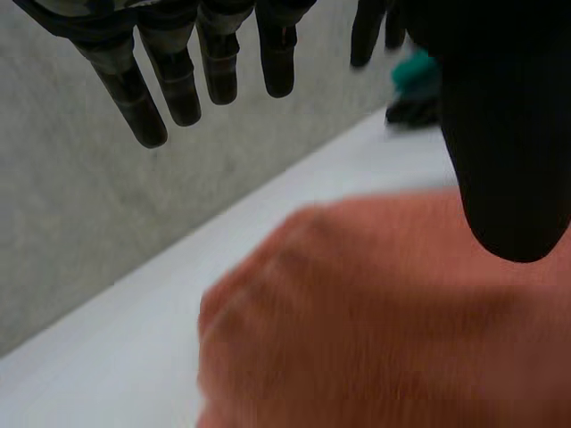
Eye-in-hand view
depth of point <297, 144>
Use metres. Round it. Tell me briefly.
Relative to the camera, point <297, 144> sits at a depth of 0.77 meters.
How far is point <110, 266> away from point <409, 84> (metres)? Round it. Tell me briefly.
Measured in 3D, the distance from point <110, 266> to point <409, 84> is 0.57 meters.
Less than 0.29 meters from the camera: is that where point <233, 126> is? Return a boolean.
false
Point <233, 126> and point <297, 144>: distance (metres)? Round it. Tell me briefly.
The direct distance between point <233, 126> and point <297, 144> works out to 0.15 meters.
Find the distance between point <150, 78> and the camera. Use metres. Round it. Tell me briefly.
The distance between the lens and point <150, 78> is 0.60 meters.
